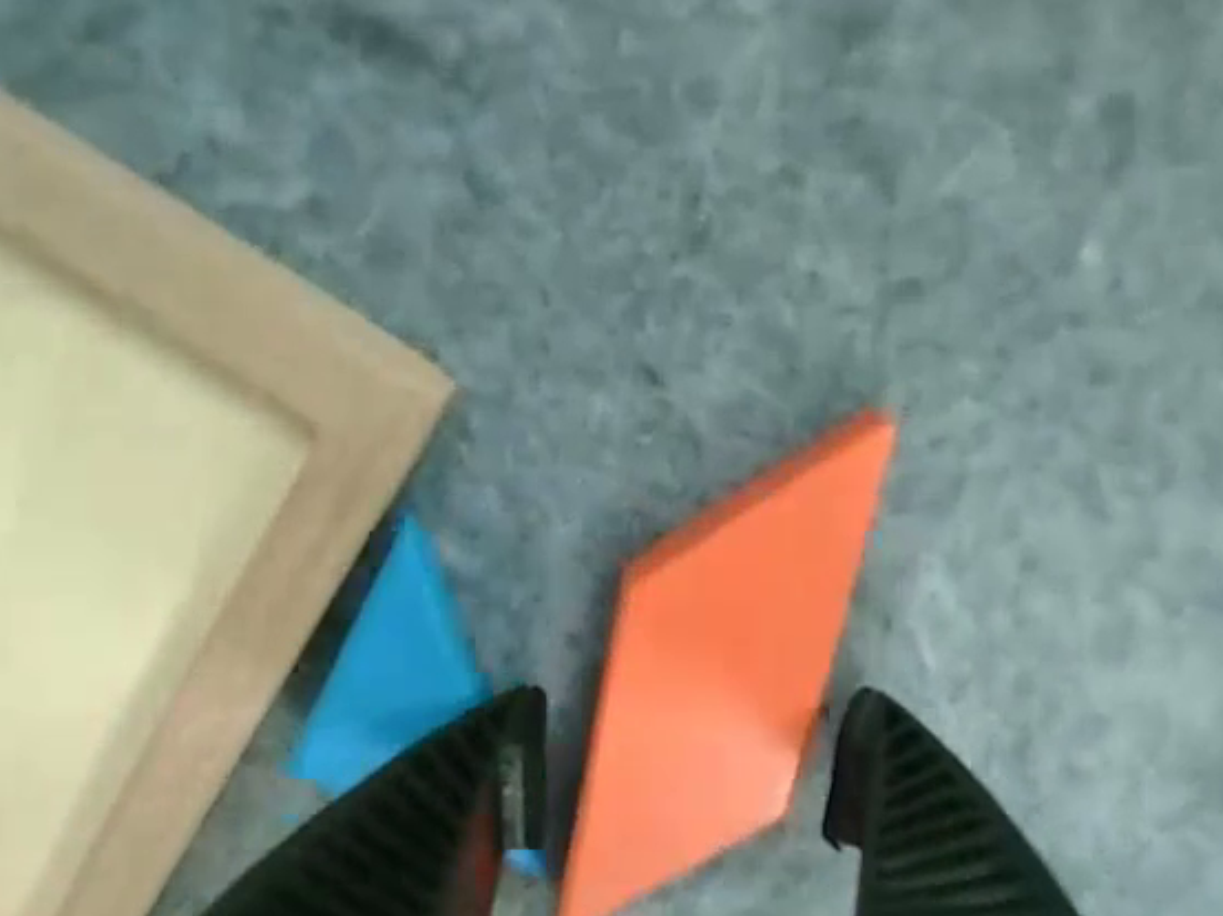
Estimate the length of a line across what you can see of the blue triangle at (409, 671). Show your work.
Real span: about 1.7 cm
Edges: (345, 642), (475, 702)
Span in the image = sqrt((475 - 345)^2 + (702 - 642)^2) = 143 px
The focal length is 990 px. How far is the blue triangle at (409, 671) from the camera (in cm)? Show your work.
Distance from the camera = focal length * real span / span in the image = 990 * 1.7 / 143 = 11.8 cm
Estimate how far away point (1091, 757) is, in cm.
12.8
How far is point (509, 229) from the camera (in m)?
0.109
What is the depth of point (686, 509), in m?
0.118
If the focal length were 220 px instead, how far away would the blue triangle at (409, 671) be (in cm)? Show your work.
Distance from the camera = focal length * real span / span in the image = 220 * 1.7 / 143 = 2.6 cm
